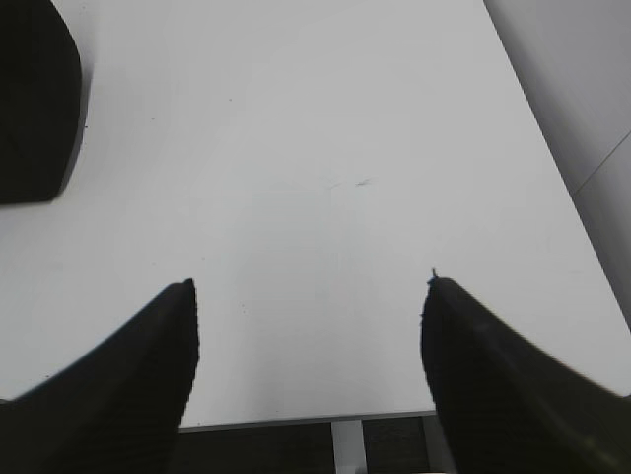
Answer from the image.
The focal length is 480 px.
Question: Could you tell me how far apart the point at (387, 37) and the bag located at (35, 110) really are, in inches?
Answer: around 12.9 in

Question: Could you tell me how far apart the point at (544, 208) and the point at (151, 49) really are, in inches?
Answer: around 14.9 in

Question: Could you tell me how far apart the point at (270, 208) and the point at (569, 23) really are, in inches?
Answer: around 13.0 in

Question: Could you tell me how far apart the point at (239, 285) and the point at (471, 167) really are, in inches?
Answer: around 8.6 in

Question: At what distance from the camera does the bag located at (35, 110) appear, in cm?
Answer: around 33.8 cm

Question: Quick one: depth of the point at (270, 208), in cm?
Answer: around 37.6 cm

